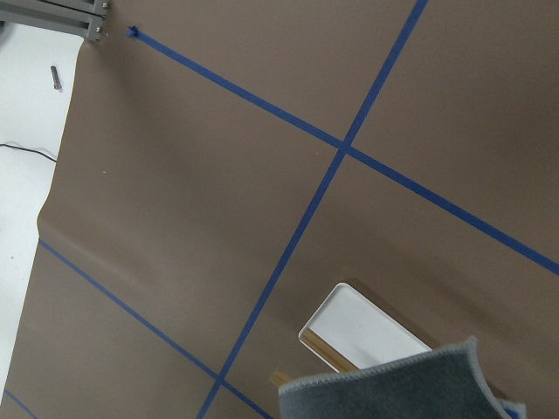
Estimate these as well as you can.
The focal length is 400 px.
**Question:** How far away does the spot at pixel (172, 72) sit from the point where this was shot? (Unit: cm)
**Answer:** That's 53.0 centimetres.

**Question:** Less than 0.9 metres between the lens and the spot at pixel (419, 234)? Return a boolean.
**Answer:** True

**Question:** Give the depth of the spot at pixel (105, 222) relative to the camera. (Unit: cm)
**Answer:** 63.5 centimetres, roughly.

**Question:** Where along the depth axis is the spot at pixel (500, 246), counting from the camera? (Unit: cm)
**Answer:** 42.3 centimetres or so.

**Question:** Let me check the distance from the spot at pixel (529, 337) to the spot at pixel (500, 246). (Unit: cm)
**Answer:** approx 10.5 centimetres

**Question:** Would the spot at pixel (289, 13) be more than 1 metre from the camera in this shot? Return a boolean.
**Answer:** False

